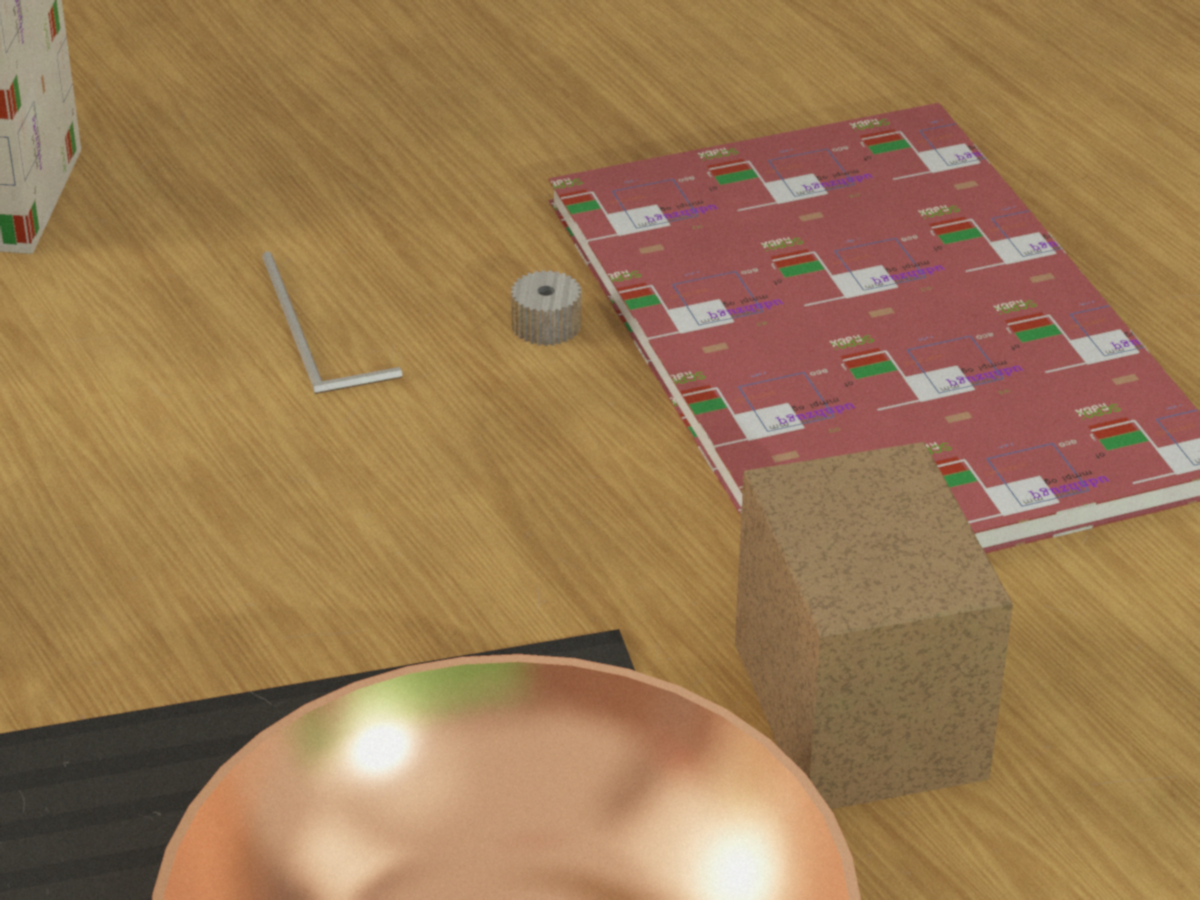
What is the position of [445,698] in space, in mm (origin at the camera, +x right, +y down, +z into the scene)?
(-44, 71, 796)

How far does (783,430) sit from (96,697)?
24.5cm

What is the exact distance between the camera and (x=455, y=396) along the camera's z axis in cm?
96.7

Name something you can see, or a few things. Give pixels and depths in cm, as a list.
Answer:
- gear [546,308]: 98.1 cm

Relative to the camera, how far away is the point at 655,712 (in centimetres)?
79.0

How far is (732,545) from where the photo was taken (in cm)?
90.7

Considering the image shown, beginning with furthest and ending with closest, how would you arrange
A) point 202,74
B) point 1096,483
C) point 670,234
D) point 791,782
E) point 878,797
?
point 202,74
point 670,234
point 1096,483
point 878,797
point 791,782

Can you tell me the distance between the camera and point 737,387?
954 millimetres

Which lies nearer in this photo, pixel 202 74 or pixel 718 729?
pixel 718 729

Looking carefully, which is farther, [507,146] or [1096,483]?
[507,146]

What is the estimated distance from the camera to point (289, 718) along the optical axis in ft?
2.553

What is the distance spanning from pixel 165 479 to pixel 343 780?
0.597 feet

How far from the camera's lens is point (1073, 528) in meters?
0.913

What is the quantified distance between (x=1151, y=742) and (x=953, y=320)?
201mm

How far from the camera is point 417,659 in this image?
86.5cm

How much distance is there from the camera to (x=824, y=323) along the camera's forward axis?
3.223 feet

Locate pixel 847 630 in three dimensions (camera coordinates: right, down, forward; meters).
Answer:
(0.068, 0.050, 0.772)

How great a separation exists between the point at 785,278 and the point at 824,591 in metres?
0.242
